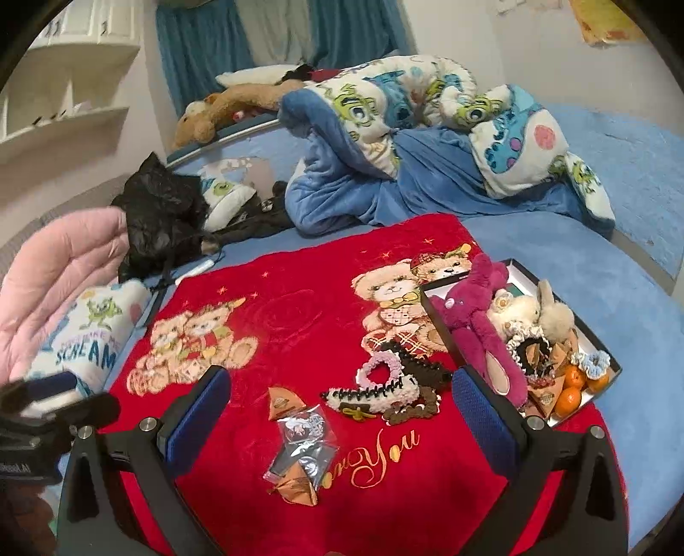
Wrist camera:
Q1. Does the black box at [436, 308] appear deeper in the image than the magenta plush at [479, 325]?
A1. yes

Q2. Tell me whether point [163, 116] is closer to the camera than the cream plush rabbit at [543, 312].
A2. no

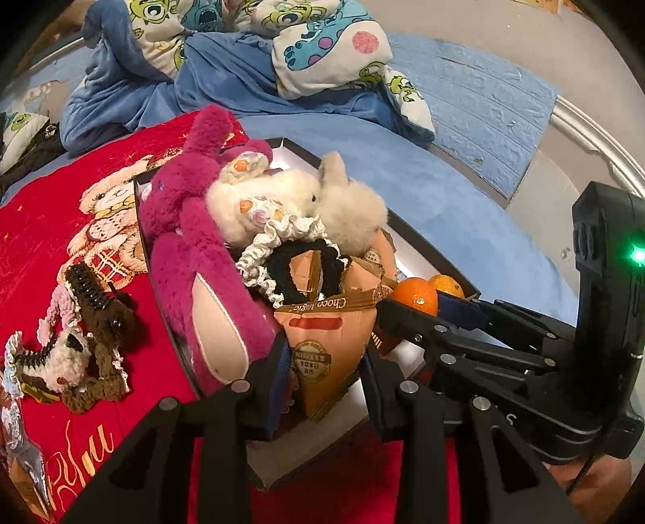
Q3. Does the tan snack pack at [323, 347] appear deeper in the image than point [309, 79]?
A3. no

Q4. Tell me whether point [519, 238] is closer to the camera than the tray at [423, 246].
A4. no

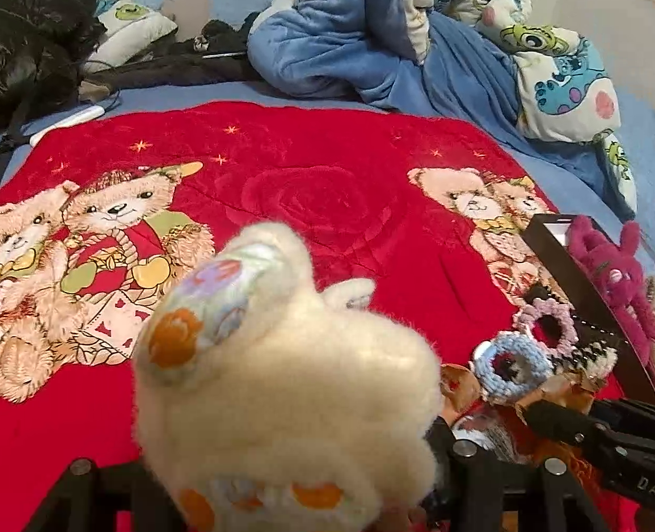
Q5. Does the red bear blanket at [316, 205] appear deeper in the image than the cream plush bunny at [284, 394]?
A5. yes

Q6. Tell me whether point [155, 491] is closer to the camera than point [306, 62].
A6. yes

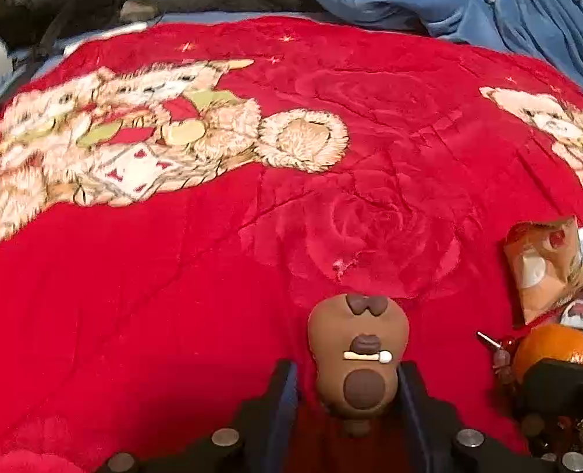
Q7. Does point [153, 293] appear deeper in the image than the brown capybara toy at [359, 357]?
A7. yes

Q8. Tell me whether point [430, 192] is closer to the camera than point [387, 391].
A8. no

